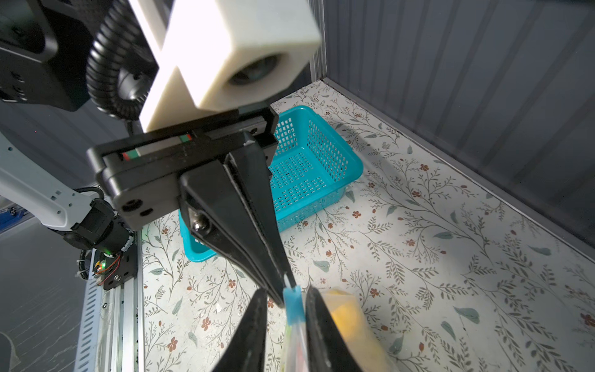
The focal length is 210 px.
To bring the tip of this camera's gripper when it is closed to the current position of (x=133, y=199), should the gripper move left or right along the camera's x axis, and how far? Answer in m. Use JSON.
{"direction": "left", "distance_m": 0.069}

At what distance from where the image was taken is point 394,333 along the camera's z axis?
318 mm

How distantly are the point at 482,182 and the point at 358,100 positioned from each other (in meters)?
0.390

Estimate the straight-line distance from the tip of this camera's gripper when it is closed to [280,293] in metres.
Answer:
0.012

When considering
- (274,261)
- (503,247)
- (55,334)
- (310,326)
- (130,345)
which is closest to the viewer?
(310,326)

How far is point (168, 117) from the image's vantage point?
0.096 m

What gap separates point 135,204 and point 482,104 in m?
0.556

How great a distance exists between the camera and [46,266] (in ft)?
1.750

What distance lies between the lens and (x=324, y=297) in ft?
1.081

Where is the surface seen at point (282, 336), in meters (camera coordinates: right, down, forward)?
(-0.007, 0.238, 0.342)

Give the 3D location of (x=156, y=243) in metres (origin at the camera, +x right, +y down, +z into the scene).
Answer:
(-0.316, 0.142, 0.505)

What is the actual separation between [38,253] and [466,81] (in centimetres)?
109.3

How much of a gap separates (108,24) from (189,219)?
0.092m

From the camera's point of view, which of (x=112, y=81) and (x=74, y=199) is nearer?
(x=112, y=81)

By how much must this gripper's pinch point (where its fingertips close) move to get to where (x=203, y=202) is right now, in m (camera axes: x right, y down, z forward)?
(-0.038, -0.041, 0.003)

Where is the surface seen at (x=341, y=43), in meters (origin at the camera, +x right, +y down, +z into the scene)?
(0.176, -0.411, 0.666)

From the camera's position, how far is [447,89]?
0.442m

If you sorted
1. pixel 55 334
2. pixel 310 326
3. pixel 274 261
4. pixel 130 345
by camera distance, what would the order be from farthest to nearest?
pixel 55 334
pixel 130 345
pixel 274 261
pixel 310 326

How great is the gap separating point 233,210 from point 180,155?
3.5 centimetres

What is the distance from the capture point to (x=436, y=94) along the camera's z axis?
1.537 ft

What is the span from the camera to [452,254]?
364 mm

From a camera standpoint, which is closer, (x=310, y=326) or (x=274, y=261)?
(x=310, y=326)

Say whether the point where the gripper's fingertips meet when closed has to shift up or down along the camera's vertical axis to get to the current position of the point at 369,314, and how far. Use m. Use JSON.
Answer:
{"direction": "down", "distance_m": 0.152}

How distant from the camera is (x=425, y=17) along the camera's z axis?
0.415m

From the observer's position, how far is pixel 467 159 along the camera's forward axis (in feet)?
1.547

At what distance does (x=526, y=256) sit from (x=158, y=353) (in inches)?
25.24
